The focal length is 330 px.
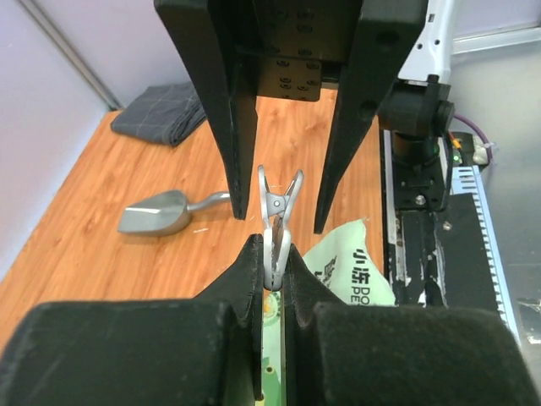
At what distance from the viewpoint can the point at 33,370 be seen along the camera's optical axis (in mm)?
30

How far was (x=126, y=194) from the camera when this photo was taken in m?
0.671

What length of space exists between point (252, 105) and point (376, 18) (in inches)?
3.69

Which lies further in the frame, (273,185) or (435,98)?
(273,185)

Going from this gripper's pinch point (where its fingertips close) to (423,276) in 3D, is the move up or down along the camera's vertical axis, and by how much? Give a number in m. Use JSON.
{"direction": "down", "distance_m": 0.069}

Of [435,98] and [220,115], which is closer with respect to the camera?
[220,115]

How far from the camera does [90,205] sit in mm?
685

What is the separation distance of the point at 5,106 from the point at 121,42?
284mm

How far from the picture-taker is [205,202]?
1.768 ft

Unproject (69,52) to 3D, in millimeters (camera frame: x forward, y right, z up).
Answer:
(798, -504, 377)

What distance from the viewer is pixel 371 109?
0.138m

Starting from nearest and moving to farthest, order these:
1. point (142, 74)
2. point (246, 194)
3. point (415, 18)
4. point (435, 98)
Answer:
point (415, 18) < point (246, 194) < point (435, 98) < point (142, 74)

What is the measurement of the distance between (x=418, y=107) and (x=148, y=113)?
619 mm

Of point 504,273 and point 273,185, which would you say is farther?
point 273,185

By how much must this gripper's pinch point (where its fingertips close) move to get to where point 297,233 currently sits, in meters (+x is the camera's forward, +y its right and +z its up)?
(0.351, 0.034, -0.022)

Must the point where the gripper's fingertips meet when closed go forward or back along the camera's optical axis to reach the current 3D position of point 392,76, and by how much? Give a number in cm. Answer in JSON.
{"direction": "back", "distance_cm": 2.6}

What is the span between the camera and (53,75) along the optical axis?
0.778m

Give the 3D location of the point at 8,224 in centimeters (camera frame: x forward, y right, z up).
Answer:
(66.7, -54.8, -3.8)

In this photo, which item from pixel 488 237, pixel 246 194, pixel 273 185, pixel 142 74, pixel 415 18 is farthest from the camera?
pixel 142 74

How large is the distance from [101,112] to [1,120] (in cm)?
26.3

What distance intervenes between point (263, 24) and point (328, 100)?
55.1 cm

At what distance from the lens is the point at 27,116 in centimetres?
71.5

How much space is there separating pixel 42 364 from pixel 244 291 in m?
0.058

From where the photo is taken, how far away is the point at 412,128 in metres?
0.409

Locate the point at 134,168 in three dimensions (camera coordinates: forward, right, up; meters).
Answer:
(0.713, -0.306, 0.081)

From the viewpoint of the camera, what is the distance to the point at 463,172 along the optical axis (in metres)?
0.478

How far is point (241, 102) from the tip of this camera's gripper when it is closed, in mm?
71
